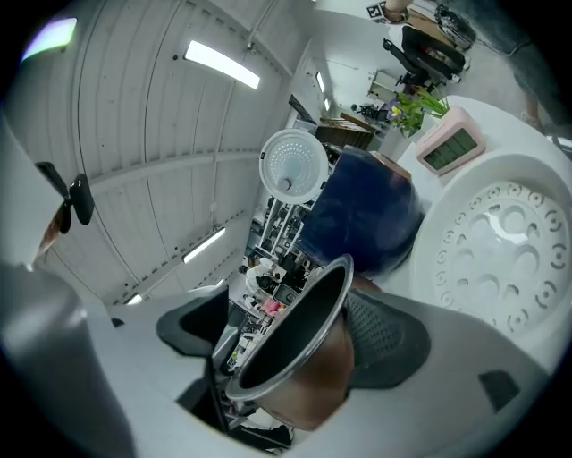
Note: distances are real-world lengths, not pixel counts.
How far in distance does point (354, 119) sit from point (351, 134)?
2.291 ft

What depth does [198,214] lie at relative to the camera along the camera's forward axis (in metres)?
2.447

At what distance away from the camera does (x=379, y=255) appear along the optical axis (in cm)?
19.4

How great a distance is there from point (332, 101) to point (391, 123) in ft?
10.982

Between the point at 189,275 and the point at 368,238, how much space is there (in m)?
4.073

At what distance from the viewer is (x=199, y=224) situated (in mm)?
2598

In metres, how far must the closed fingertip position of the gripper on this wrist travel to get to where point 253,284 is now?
2.570

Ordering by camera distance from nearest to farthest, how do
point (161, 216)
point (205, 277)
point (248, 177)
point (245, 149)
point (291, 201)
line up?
point (291, 201) → point (161, 216) → point (245, 149) → point (248, 177) → point (205, 277)

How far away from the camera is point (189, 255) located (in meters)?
2.156

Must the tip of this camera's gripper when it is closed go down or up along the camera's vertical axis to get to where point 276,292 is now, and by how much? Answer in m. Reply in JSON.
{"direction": "down", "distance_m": 1.180}

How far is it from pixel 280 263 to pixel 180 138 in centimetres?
337.0

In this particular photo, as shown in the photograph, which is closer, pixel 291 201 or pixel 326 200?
pixel 326 200

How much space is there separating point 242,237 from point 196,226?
240.6cm

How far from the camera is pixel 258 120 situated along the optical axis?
2.474 m

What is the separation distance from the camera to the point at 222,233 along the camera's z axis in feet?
9.695

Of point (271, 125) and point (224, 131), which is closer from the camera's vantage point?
point (224, 131)

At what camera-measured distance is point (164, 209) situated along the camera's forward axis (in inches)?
65.62

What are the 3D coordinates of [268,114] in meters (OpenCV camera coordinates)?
(-0.393, -2.547, 2.598)

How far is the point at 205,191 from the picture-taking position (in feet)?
7.604

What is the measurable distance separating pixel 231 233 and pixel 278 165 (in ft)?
13.220

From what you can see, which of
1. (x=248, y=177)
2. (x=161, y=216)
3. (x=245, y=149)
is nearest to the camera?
(x=161, y=216)

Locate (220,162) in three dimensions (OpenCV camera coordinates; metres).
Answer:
(-1.230, -1.167, 2.271)

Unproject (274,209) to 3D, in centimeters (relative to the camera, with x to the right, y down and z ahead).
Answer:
(-27.5, -37.1, 341.4)

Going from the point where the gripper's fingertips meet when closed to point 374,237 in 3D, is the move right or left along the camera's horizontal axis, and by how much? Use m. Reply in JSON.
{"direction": "right", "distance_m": 0.148}

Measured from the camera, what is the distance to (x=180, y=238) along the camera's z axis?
222.2 centimetres

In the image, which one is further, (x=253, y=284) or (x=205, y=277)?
(x=205, y=277)

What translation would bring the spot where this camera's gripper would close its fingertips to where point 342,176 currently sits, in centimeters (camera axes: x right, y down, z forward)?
(9.6, -12.8, 8.9)
